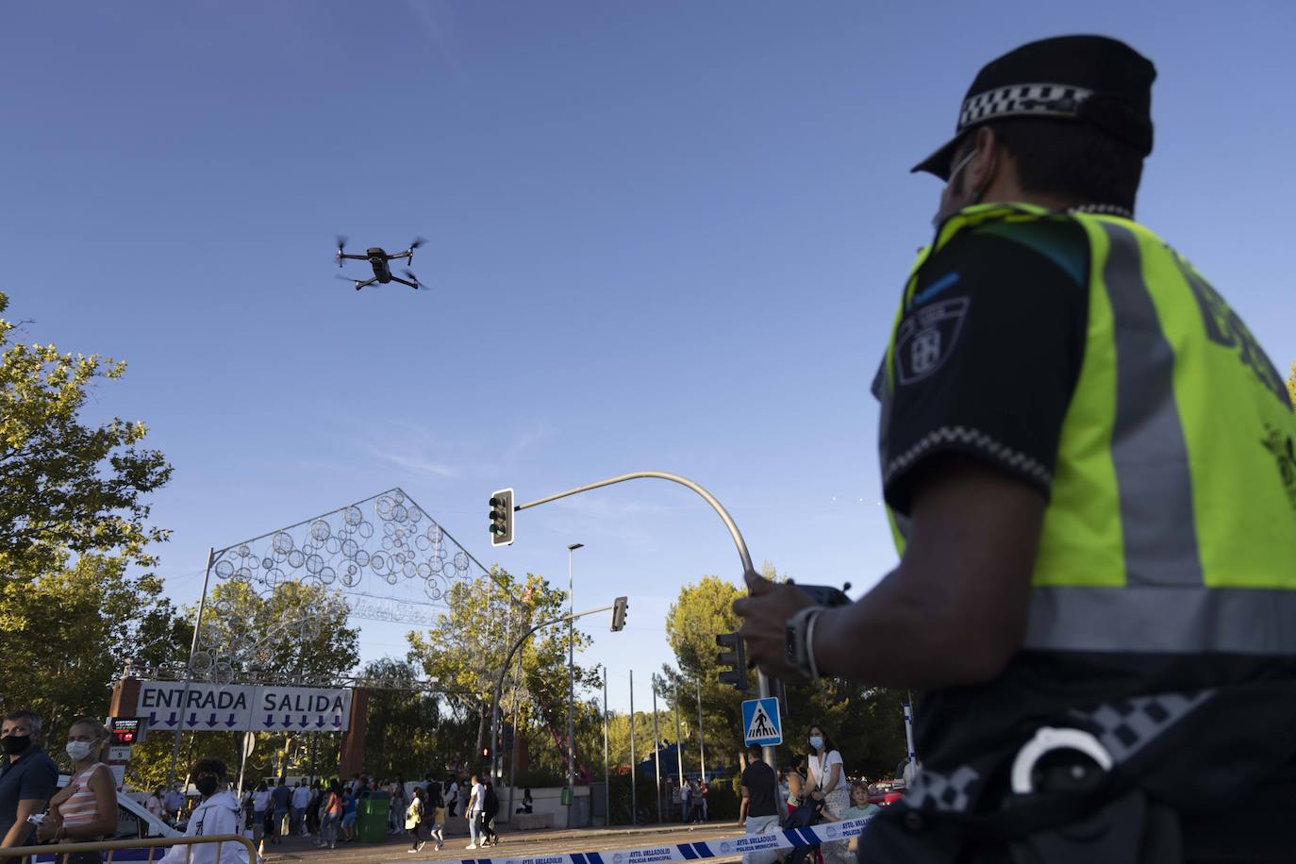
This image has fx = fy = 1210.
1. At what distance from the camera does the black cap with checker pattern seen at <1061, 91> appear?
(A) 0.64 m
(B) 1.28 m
B
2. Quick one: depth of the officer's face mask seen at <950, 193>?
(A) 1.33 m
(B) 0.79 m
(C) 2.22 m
A
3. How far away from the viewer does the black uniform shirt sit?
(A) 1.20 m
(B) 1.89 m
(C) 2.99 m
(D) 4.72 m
A
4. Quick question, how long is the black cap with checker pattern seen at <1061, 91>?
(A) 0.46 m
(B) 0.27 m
B
